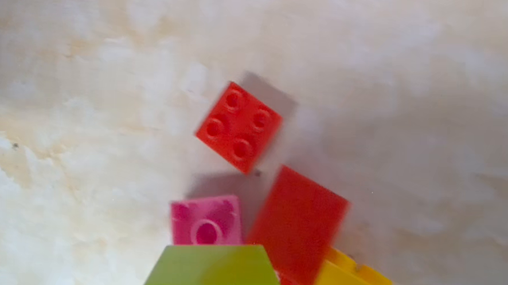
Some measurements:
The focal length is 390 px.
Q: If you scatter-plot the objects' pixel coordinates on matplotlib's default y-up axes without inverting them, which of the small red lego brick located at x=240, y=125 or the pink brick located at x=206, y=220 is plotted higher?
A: The pink brick.
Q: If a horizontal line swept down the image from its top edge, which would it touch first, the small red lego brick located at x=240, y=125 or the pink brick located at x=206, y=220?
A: The small red lego brick.
